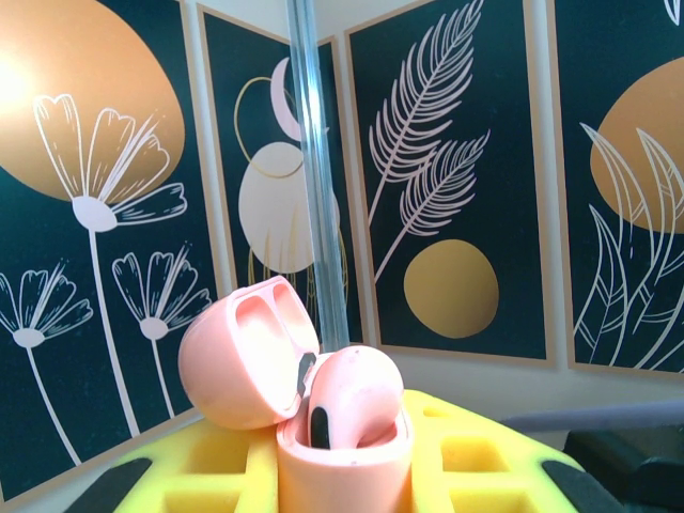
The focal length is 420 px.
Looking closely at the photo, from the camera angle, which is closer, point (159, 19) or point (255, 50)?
point (159, 19)

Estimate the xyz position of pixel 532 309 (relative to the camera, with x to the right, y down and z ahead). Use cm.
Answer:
(31.4, 8.2, 68.5)

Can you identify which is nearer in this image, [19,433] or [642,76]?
[19,433]

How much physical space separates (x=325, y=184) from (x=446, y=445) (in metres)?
0.820

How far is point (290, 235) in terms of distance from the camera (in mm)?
825

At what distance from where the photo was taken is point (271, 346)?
0.076 meters

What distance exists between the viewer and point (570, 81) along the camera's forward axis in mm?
610

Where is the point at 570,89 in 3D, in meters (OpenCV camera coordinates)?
(0.336, -0.248, 0.611)

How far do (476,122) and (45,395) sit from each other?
0.711 m

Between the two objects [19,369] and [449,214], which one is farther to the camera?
[449,214]

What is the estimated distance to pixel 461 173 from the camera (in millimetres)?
721

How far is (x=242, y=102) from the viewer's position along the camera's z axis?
735mm

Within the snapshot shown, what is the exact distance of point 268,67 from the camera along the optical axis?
2.602ft

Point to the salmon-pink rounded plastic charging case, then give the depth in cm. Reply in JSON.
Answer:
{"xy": [347, 454], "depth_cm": 5.7}

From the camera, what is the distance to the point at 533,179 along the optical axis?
0.657 meters

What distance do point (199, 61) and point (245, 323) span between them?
705 mm

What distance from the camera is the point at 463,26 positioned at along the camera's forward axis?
0.683 metres

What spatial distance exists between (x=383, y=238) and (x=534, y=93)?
0.354 m
